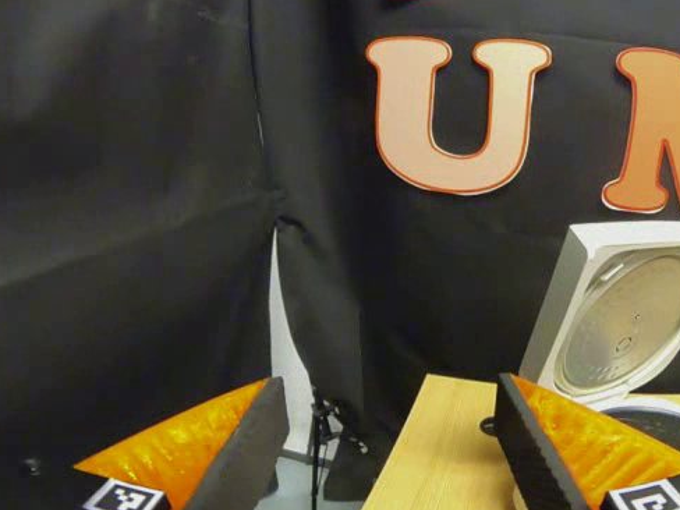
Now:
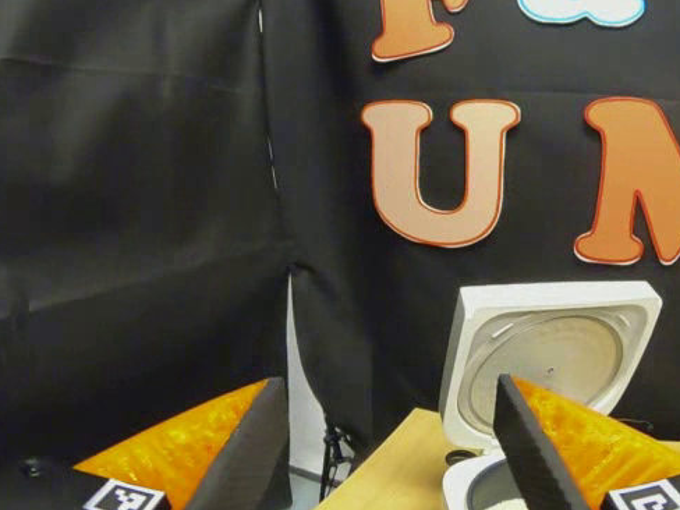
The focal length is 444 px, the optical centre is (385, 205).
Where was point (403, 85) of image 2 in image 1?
[414, 23]
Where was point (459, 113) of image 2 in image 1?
[482, 52]
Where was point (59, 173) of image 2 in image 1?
[25, 104]
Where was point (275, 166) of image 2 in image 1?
[259, 110]
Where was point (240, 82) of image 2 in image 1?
[226, 15]
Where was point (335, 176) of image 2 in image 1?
[326, 119]
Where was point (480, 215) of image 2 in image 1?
[503, 159]
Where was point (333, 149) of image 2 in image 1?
[326, 91]
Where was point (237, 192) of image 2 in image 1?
[222, 137]
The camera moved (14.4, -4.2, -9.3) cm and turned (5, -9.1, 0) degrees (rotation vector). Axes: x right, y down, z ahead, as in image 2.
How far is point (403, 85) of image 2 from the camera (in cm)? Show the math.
Same point in image 1: (414, 23)
Lens distortion: too large to triangulate
Depth by eye ≈ 87.3 cm
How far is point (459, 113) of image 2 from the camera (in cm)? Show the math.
Same point in image 1: (482, 52)
Lens distortion: too large to triangulate
Depth by eye ≈ 80.8 cm
